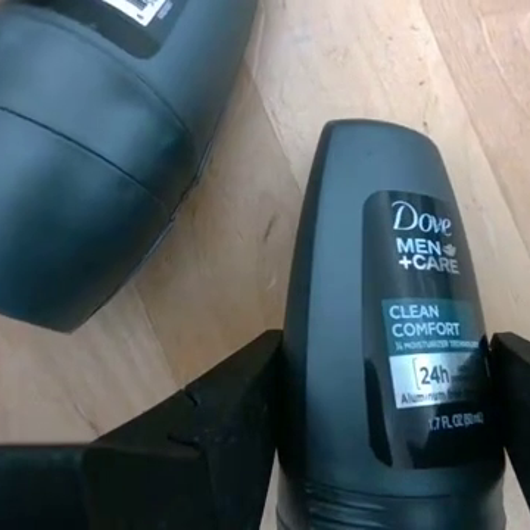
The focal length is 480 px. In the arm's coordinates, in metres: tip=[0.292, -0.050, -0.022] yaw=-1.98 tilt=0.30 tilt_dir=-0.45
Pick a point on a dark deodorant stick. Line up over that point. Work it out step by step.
Dark deodorant stick: at (377, 324)
Spot straight below the gripper: (383, 348)
Error right in the image ≈ -0.003 m
Error up in the image ≈ 0.010 m
Image right, in the arm's axes = (cos(yaw), sin(yaw)) = (cos(-1.98), sin(-1.98)) = (-0.398, -0.917)
Image up, in the arm's axes = (-sin(yaw), cos(yaw)) = (0.917, -0.398)
Move = error right · image right + error up · image up = -0.003 · (-0.398, -0.917) + 0.010 · (0.917, -0.398) = (0.010, -0.001) m
Target = tip + move = (0.292, -0.050) + (0.010, -0.001) = (0.302, -0.051) m
Length of the move = √(0.010² + (-0.001)²) = 0.010 m
Lined up before moving (within 0.02 m)? 0.010 < 0.02, so yes
